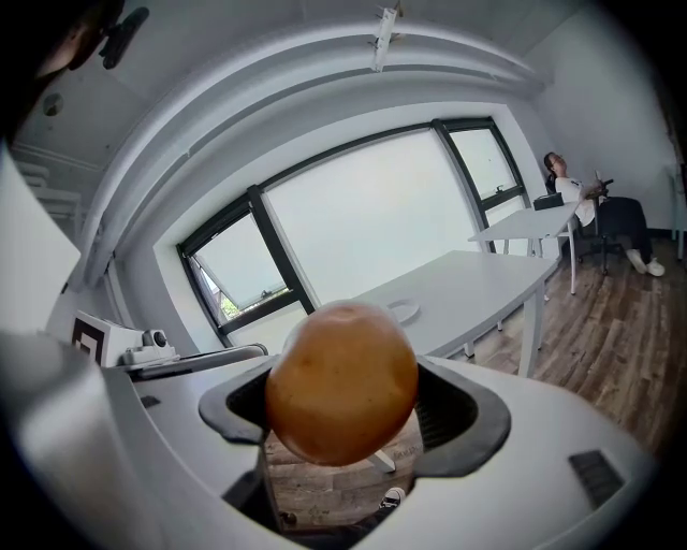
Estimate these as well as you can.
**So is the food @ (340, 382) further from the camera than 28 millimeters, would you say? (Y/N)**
Y

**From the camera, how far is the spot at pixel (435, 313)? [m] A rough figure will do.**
About 0.42 meters

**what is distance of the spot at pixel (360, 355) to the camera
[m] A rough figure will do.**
About 0.07 meters

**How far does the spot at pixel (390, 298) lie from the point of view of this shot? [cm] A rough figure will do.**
About 67 centimeters

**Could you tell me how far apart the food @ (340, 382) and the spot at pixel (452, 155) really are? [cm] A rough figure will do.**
About 169 centimeters

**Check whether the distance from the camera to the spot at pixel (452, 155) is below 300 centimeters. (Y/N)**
Y

